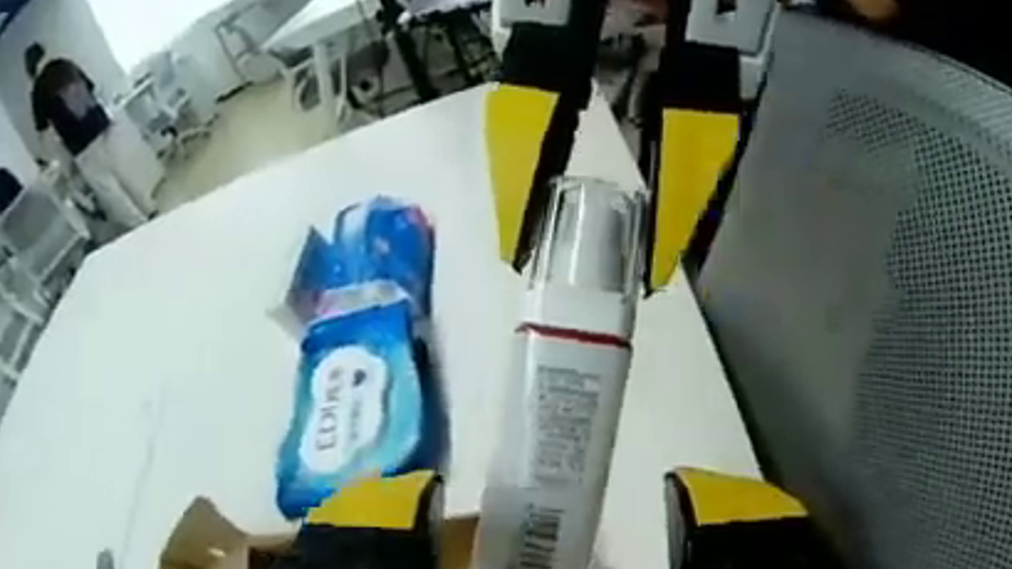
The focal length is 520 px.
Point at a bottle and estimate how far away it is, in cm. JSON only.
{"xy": [543, 498], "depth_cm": 10.4}
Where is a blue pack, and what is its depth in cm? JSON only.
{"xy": [367, 409], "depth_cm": 34.0}
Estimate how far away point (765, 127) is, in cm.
30.2
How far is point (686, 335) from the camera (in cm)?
36.5
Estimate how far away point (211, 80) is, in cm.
417.4
